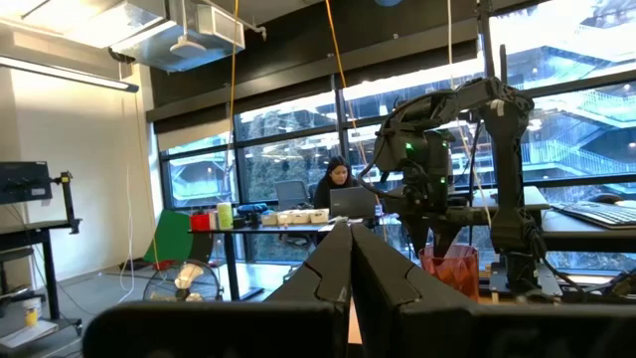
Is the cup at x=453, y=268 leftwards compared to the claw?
No.
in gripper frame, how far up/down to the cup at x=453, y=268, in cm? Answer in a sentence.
The up/down offset of the cup at x=453, y=268 from the tool axis, in gripper coordinates, is 23.8 cm down.
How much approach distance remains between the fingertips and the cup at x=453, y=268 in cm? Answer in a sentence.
The axial distance from the jaws to the cup at x=453, y=268 is 32.4 cm.
